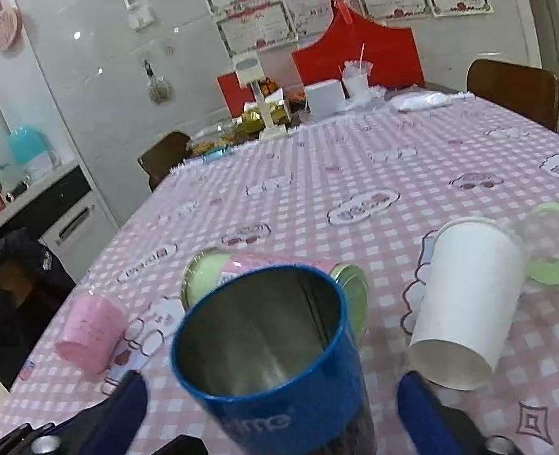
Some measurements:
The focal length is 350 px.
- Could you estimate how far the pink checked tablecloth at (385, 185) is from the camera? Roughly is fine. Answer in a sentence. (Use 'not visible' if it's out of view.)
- The pink checked tablecloth at (385, 185) sits 433 millimeters from the camera.
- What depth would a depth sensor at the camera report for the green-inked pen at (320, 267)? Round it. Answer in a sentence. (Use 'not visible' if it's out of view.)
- not visible
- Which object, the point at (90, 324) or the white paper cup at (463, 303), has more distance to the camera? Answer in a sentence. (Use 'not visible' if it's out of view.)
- Out of the point at (90, 324) and the white paper cup at (463, 303), the one further from the camera is the point at (90, 324).
